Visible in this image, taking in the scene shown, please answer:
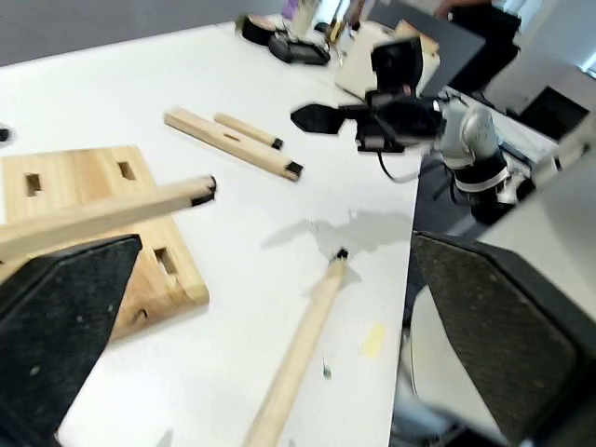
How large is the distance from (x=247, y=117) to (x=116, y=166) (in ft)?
0.94

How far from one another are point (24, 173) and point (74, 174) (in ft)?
0.14

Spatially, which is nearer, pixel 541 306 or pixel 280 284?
pixel 541 306

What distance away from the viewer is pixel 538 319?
2.10 inches

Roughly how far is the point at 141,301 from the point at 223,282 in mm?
83

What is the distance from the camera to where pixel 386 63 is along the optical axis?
0.33m

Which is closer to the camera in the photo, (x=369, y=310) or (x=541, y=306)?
(x=541, y=306)

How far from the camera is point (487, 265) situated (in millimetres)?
65

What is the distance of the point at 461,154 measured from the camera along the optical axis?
0.36 metres

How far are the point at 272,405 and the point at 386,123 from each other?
0.30 m

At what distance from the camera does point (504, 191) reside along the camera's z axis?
14.89 inches

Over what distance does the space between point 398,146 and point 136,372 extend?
0.35 metres

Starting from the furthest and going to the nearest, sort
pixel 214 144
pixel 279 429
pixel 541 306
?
1. pixel 214 144
2. pixel 279 429
3. pixel 541 306

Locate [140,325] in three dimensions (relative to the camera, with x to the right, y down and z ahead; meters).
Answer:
(-0.132, 0.078, 0.242)

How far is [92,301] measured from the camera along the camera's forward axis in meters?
0.07

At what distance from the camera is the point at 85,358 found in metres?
0.07

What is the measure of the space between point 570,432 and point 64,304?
102 millimetres

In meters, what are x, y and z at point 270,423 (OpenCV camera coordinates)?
(-0.019, 0.152, 0.227)

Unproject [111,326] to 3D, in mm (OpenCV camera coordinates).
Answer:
(-53, 27, 81)

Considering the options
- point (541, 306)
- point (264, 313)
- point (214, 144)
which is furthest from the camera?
point (214, 144)

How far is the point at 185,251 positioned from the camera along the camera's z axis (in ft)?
0.94

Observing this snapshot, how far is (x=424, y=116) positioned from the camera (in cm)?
30.6

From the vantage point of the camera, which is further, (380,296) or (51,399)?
(380,296)
